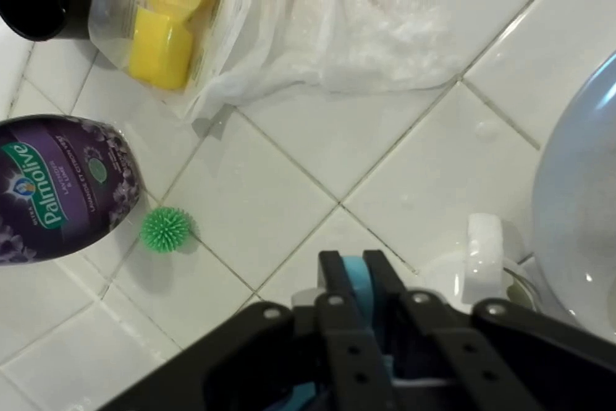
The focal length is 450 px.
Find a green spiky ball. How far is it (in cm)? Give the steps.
Position in the image: (167, 221)
Edge pixels: (141, 229), (190, 229)
Size in pixels = 190 - 141 = 49 px
Real size ≈ 3.9 cm
Distance = focal length * real size / size in pixels = 450 * 3.9 / 49 = 35.8 cm
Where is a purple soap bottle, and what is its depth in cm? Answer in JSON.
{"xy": [28, 192], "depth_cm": 29.3}
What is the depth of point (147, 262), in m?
0.422
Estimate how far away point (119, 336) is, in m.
0.452
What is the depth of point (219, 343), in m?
0.107
